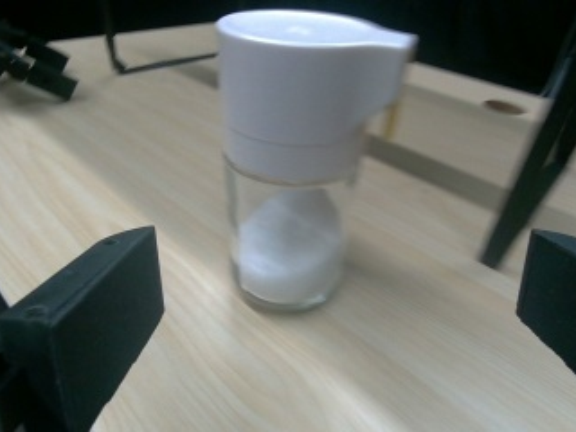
1. At what distance from the camera does point [355, 355] appear?
Around 18.5 cm
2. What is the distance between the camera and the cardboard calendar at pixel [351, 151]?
I can't find the cardboard calendar in this picture.
3. What's the camera's distance to point [330, 315]?
Around 20.4 cm
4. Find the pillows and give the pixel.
I don't see any pillows in this image.
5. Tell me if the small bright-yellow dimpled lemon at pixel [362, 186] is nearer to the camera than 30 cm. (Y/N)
I don't see the small bright-yellow dimpled lemon anywhere in the frame.
